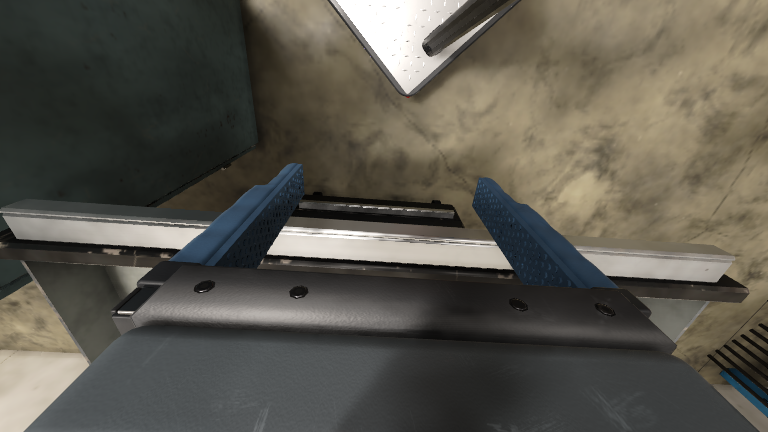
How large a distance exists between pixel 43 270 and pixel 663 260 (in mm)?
530

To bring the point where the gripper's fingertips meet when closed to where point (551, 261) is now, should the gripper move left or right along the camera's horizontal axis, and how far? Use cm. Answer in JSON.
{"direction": "right", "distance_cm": 6.6}

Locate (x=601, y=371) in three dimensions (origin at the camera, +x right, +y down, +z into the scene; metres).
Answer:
(0.045, 0.032, 0.057)

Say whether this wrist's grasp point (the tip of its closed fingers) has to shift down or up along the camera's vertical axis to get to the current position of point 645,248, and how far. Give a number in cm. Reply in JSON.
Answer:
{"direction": "down", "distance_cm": 4.9}

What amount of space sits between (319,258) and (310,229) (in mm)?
28

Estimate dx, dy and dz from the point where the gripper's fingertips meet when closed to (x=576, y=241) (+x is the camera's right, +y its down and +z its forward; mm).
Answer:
(153, 44, 19)

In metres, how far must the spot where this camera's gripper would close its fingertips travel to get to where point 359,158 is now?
1.025

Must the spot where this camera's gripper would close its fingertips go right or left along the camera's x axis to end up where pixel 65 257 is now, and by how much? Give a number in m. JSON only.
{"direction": "left", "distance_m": 0.254}

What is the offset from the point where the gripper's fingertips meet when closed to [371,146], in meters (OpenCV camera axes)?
(-0.058, -0.274, 0.969)

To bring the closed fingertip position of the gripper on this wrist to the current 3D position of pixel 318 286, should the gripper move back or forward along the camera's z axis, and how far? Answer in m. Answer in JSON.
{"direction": "back", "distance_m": 0.133}

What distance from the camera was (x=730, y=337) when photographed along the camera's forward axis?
1733 mm

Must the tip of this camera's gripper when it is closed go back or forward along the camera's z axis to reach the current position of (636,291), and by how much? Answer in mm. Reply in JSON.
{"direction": "forward", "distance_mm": 25}

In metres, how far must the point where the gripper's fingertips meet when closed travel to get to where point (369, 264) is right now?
0.066

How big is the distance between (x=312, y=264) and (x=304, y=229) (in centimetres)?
3.0

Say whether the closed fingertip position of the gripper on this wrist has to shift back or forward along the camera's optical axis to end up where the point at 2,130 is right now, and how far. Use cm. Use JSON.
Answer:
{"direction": "forward", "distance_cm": 16.6}

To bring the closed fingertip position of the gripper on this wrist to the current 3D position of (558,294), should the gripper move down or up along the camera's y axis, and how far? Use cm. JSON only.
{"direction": "down", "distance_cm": 4.5}

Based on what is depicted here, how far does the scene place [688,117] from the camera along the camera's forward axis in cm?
112.1

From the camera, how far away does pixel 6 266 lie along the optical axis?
0.386 m

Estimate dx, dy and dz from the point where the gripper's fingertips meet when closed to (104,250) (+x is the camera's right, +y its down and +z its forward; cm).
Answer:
(-22.3, 5.0, 0.8)

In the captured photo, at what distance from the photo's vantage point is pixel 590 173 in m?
1.231
